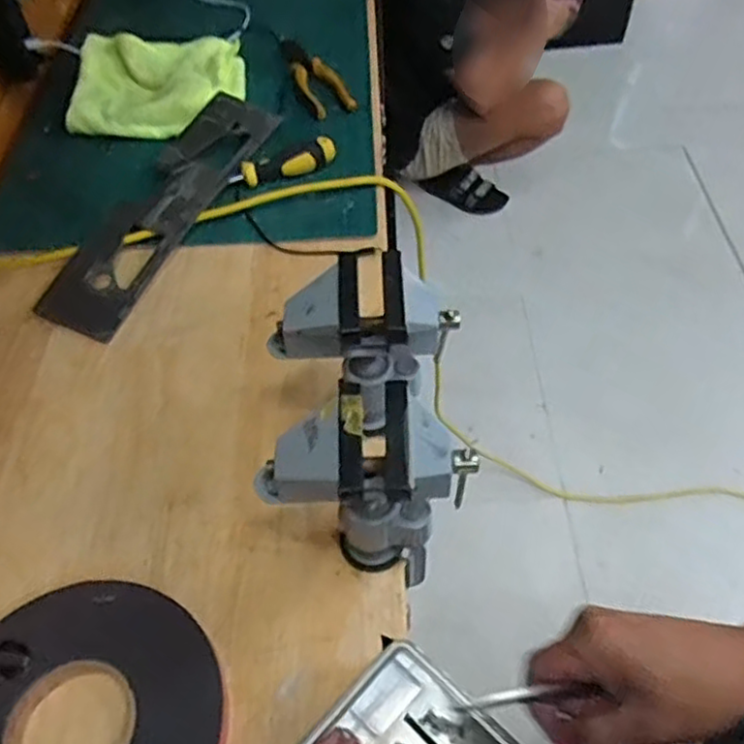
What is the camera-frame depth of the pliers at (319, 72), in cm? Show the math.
Edges: (280, 40), (357, 109)
Real span parallel to the image plane: about 13.8 cm
Span in the image = sqrt((357 - 280)^2 + (109 - 40)^2) = 103 px
Focal length: about 700 px
Distance from the camera = focal length * real span / span in the image = 700 * 13.8 / 103 = 93.8 cm
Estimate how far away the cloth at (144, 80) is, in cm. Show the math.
Edges: (75, 84), (246, 90)
Real span parallel to the image plane: about 22.4 cm
Span in the image = sqrt((246 - 75)^2 + (90 - 84)^2) = 171 px
Distance from the camera = focal length * real span / span in the image = 700 * 22.4 / 171 = 91.7 cm
